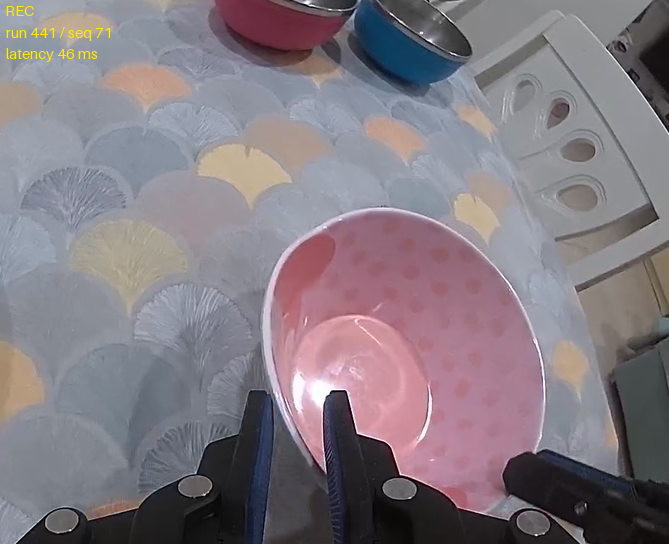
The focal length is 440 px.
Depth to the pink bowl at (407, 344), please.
20.6 centimetres.
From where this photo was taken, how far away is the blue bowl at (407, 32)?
32.8 centimetres.
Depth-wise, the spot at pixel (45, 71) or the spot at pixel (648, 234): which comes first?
The spot at pixel (45, 71).
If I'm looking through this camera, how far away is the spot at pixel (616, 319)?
201.2 centimetres.
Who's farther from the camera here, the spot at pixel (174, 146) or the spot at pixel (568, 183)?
The spot at pixel (568, 183).
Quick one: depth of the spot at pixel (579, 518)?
11.8 centimetres.
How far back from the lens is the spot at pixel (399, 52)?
34.7 centimetres.
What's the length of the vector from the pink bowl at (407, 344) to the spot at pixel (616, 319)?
236.5 centimetres.
